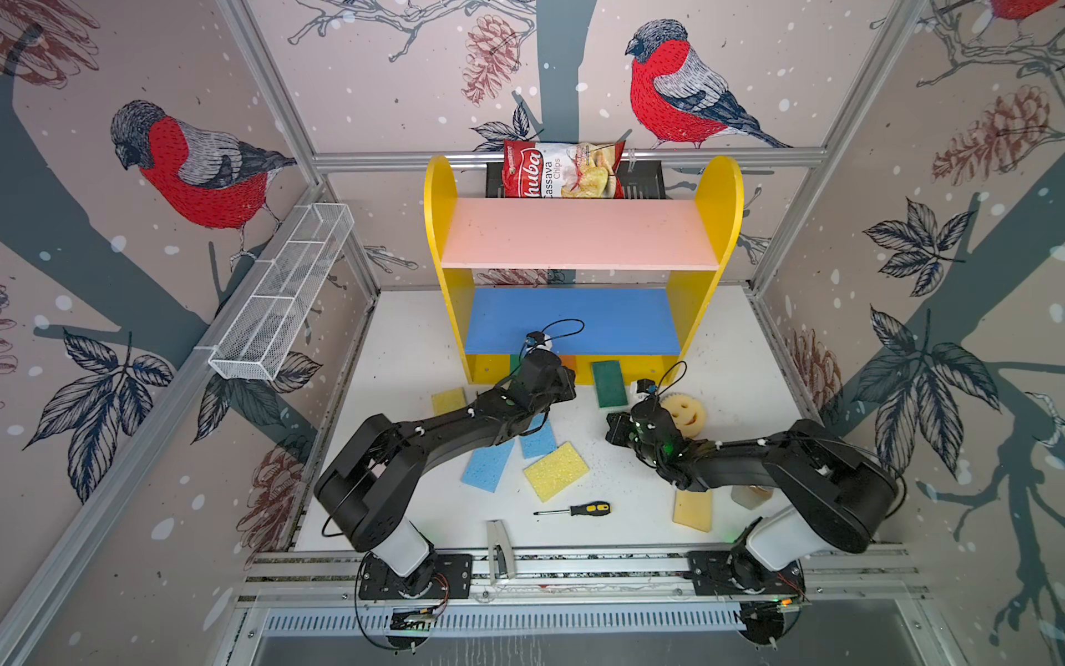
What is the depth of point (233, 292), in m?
0.723
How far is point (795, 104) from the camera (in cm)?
87.7
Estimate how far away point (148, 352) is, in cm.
58.2
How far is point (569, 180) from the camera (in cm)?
88.7
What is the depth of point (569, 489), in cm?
85.3
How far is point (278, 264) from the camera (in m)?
0.792
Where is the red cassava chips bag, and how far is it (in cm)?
(531, 170), 88.4 cm
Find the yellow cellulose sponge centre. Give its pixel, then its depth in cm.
(554, 472), 86.1 cm
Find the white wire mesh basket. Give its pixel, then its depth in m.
(254, 342), 0.713 m
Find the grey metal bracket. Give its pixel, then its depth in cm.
(497, 534), 77.7 cm
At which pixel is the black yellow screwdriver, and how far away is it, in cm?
(592, 506), 81.0 cm
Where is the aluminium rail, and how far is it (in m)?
(501, 574), 0.738 m
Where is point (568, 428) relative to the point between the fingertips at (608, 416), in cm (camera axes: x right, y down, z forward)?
-9.0, 3.0, 1.3
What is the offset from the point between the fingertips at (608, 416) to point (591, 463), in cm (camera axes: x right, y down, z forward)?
-4.4, 9.3, -4.1
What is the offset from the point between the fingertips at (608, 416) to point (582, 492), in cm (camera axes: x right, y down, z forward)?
-6.6, 14.1, -7.7
